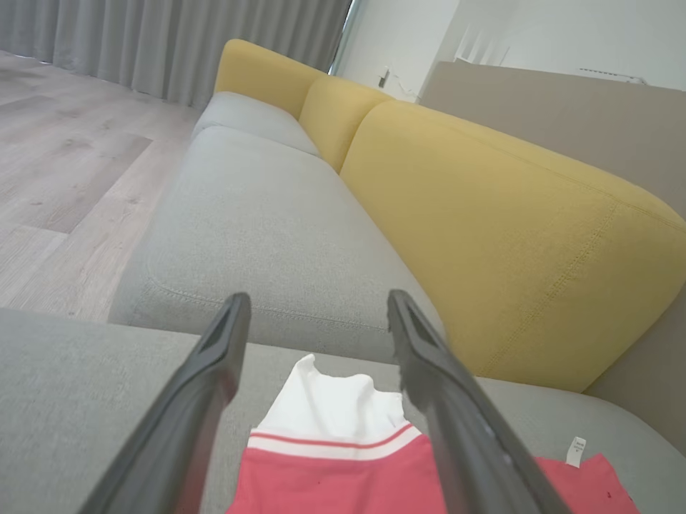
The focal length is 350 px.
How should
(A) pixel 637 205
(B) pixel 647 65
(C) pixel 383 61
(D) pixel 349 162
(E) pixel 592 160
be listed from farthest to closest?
(C) pixel 383 61 → (D) pixel 349 162 → (B) pixel 647 65 → (E) pixel 592 160 → (A) pixel 637 205

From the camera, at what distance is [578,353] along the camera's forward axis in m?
0.642

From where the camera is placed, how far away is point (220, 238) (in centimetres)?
56.8

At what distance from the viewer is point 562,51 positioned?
4.443 ft

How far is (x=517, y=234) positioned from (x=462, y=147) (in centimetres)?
31.7

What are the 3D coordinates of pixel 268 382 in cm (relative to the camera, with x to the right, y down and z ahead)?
(-7.4, 12.4, 33.5)

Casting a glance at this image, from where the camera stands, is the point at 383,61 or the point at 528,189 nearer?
the point at 528,189

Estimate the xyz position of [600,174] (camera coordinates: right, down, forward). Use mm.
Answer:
(439, -141, 624)

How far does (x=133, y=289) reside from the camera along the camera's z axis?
462mm

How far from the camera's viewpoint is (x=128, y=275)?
0.488 metres

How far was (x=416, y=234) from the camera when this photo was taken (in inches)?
35.61

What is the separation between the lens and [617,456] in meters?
0.443

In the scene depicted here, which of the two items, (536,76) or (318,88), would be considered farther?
(318,88)

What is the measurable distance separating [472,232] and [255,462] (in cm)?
62.0

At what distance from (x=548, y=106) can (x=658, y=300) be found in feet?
2.161

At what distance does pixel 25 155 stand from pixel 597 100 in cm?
190.9

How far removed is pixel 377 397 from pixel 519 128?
1.073 m

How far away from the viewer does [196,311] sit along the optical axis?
0.457 meters

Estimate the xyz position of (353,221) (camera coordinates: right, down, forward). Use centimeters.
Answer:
(2.5, -8.8, 88.7)

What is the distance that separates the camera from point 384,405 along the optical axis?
34.3cm

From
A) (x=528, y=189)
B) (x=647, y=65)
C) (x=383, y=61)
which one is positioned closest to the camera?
(x=528, y=189)

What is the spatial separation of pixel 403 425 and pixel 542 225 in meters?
0.445

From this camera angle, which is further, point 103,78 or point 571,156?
point 103,78
